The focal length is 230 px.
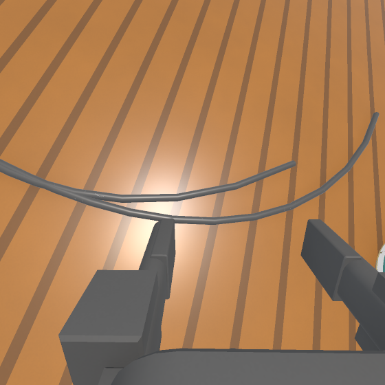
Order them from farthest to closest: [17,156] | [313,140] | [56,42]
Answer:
[313,140]
[56,42]
[17,156]

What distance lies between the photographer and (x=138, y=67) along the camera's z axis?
17.5 centimetres

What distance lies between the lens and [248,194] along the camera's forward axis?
16.5 centimetres

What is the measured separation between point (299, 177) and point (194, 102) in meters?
0.102

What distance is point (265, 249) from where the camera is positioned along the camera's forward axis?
0.155m

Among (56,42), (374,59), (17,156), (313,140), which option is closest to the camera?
(17,156)

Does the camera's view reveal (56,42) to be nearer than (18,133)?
No

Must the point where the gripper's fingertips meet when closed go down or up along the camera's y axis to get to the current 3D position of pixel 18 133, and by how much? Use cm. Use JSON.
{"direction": "up", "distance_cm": 6.2}

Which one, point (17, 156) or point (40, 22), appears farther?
point (40, 22)

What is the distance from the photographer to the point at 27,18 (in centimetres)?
16.4

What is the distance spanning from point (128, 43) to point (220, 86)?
0.080 meters

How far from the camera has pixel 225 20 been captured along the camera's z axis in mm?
218

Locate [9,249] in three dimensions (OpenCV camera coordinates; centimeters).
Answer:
(-9.6, 3.0, 11.9)

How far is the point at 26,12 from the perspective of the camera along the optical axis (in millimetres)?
165

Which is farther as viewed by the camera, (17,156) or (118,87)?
(118,87)

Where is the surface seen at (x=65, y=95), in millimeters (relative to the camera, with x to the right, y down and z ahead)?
(-86, -66, 153)

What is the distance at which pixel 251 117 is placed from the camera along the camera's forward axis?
18.8 cm

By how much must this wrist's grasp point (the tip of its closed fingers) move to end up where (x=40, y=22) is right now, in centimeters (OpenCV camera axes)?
(-13.8, -15.0, 3.3)

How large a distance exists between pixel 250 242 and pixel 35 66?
18.9cm

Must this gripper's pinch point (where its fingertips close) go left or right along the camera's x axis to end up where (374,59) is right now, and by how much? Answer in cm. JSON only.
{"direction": "right", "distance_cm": 18.2}

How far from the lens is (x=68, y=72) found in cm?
15.9

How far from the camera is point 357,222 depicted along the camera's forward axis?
18.1cm

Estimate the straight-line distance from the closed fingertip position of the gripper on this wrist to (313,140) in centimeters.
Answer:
12.4

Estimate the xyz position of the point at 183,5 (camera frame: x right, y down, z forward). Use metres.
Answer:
(-0.008, -0.173, 0.209)

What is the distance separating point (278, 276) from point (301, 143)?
112 mm

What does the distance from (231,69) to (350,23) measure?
0.639ft

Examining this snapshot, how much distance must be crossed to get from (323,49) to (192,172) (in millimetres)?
215
